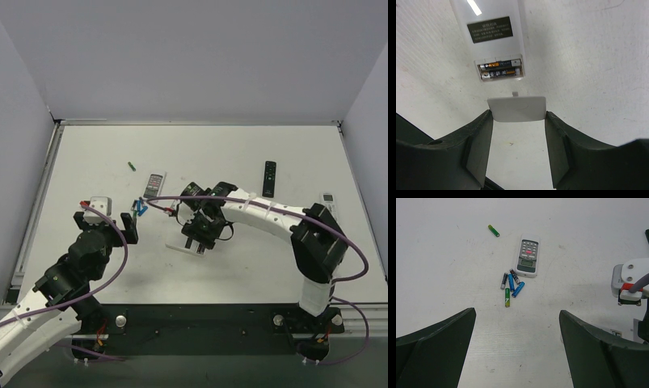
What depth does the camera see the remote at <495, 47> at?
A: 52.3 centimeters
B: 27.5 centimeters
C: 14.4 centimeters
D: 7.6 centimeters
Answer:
C
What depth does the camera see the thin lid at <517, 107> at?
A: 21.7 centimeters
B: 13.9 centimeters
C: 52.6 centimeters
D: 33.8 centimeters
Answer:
B
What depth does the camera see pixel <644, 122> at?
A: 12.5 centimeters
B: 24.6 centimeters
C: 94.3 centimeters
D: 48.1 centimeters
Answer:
B
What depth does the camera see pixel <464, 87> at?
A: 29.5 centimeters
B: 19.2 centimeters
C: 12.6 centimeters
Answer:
B
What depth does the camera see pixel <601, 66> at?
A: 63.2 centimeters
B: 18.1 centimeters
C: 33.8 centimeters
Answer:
B
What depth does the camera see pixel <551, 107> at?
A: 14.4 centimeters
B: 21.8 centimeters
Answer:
B
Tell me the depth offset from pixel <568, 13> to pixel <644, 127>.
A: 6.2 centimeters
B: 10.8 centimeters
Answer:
B
